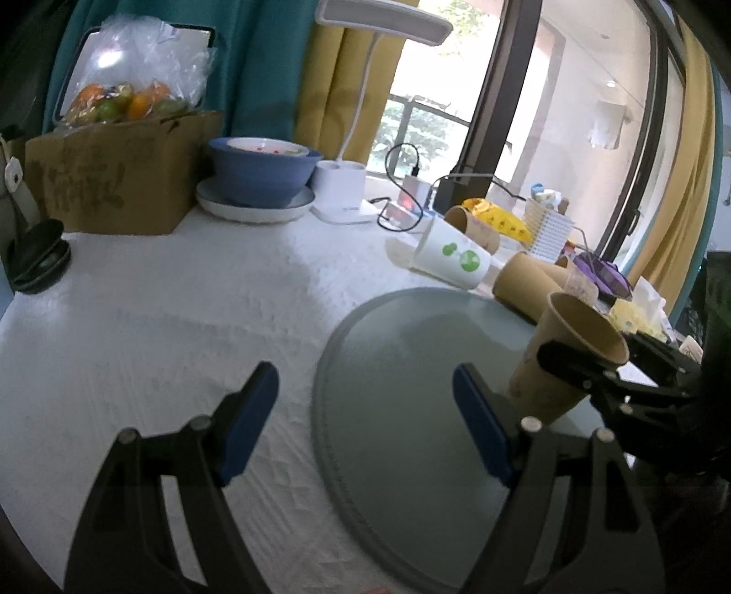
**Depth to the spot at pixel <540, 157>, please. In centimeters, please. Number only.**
182.0

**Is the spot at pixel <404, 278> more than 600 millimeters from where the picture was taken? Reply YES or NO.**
NO

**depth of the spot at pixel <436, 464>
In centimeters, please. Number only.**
13.9

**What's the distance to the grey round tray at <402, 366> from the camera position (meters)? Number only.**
0.200

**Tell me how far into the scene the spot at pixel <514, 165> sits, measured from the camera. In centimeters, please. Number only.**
189.3

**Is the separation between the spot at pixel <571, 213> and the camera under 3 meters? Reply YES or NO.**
YES

